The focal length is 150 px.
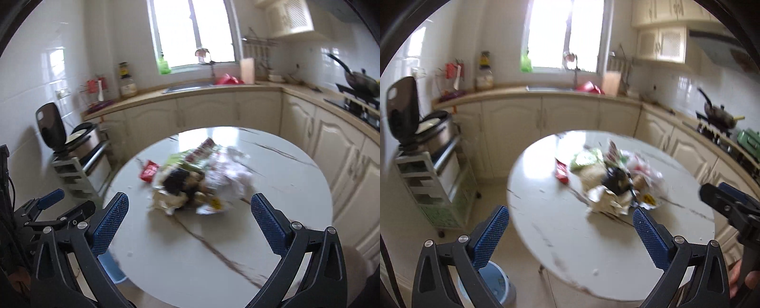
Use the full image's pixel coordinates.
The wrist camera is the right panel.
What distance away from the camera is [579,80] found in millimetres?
1420

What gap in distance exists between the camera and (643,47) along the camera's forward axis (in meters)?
1.281

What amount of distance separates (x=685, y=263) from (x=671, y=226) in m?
0.269

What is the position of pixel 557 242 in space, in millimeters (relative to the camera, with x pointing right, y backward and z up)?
(-25, -214, -117)

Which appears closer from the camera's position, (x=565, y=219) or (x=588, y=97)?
(x=565, y=219)

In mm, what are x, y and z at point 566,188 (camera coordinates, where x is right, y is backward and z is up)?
(-14, -322, -45)

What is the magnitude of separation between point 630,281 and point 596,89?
4.541 feet

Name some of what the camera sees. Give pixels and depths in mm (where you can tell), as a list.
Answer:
- pan (720, 116)
- round white marble table (560, 227): 238 mm
- red wrapper (561, 172): 363 mm
- sink (551, 89)
- open rice cooker (423, 133)
- blue bin (496, 284): 557 mm

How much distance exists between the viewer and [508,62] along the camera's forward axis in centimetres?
112.8

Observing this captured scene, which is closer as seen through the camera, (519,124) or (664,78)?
(519,124)

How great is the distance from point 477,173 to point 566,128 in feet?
2.744

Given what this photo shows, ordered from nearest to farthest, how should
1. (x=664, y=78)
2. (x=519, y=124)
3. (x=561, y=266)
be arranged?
(x=561, y=266), (x=519, y=124), (x=664, y=78)

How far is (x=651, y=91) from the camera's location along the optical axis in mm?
1716

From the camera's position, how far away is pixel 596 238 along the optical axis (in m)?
0.228

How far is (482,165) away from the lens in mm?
1096

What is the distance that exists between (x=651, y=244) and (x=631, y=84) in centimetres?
201.1

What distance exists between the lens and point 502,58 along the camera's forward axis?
1081 millimetres

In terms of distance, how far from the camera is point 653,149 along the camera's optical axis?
1.834 ft
